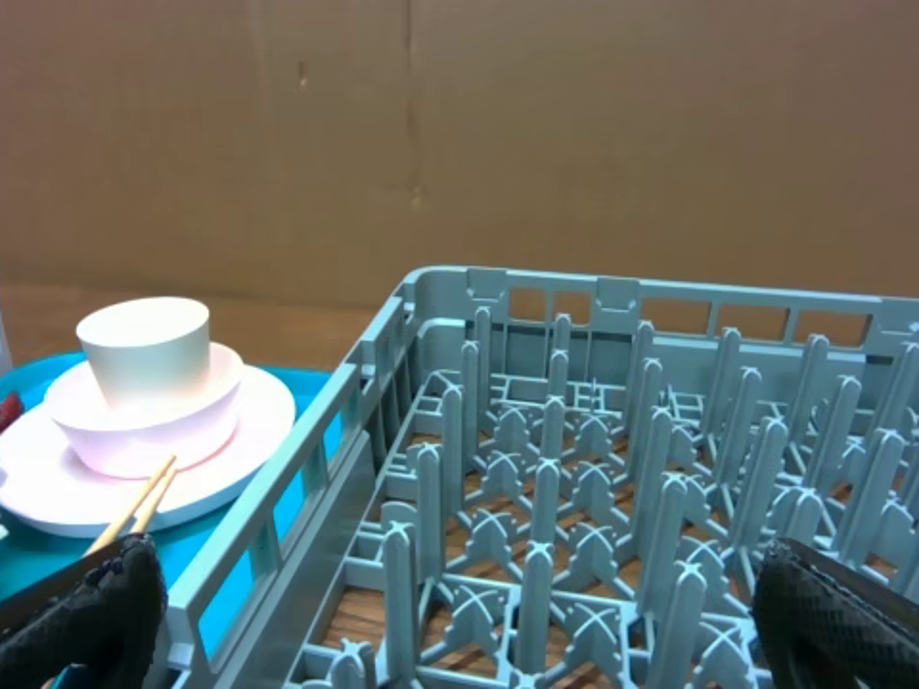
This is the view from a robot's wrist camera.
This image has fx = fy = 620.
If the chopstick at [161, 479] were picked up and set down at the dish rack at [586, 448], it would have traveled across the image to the right.
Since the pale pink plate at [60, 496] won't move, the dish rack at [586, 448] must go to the left in the image to meet it.
